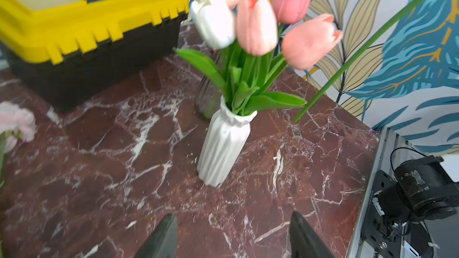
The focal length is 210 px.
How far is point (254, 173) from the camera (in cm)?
43.4
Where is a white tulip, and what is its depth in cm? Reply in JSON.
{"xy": [211, 13], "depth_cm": 16.2}
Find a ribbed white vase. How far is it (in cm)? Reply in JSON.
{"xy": [229, 130], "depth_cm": 28.7}
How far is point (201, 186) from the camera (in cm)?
38.4
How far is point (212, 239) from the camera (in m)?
0.33
